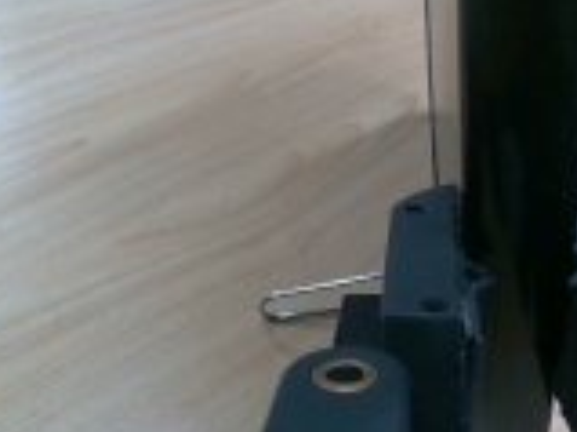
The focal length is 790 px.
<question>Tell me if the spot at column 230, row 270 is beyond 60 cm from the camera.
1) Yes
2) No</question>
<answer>2</answer>
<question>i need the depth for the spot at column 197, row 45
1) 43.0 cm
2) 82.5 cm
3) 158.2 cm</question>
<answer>1</answer>
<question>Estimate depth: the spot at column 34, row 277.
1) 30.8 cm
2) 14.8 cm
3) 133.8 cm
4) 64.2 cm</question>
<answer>1</answer>
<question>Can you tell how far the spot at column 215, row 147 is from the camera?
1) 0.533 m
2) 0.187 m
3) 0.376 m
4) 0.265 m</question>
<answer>3</answer>
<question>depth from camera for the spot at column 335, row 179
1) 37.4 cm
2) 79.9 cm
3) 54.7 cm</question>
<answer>1</answer>
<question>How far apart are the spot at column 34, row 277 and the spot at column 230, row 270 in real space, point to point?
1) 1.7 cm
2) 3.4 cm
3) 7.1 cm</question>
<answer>3</answer>
